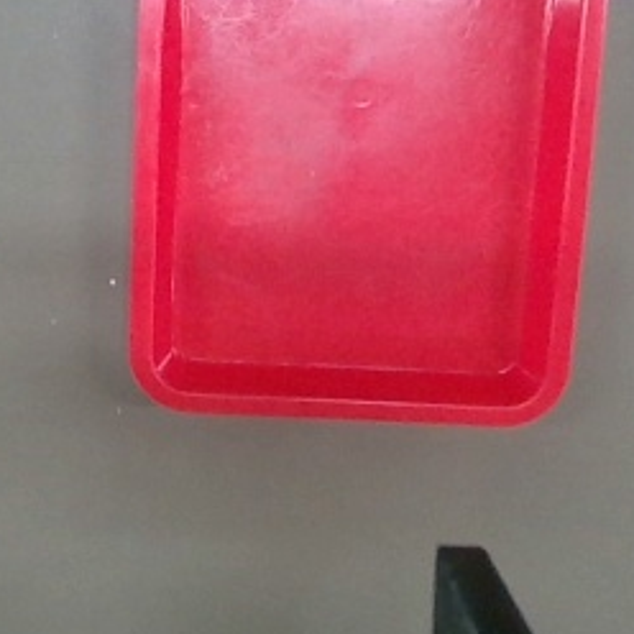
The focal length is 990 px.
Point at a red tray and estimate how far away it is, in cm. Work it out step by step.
Location: (374, 21)
Endpoints: (138, 124), (592, 143)
Apparent size = sqrt((592 - 138)**2 + (143 - 124)**2) = 454 px
Real size ~ 26.0 cm
Distance = focal length * real size / apparent size = 990 * 26.0 / 454 = 56.7 cm
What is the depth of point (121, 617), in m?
0.66
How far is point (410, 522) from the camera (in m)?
0.64
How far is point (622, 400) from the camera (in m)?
0.62
